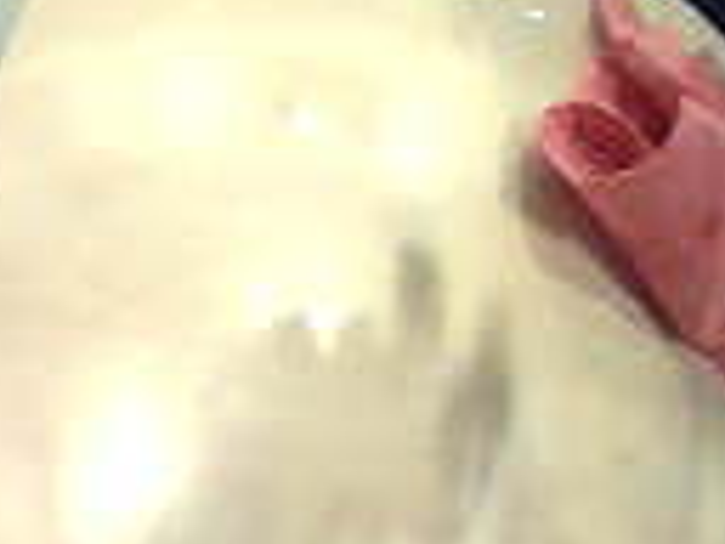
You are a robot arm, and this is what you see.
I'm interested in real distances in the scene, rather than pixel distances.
d(the spot at pixel (308, 303), the spot at pixel (223, 235))	54 mm
the spot at pixel (133, 87) farther than the spot at pixel (31, 252) by	44 mm
the spot at pixel (223, 235) depth	214 mm
the spot at pixel (376, 501) depth (from camera)	187 mm
the spot at pixel (308, 303) camera distance	210 mm
measured distance the spot at pixel (195, 359) to the spot at pixel (31, 252)	117 mm
the spot at pixel (376, 501) to the spot at pixel (133, 87) straight line	265 mm
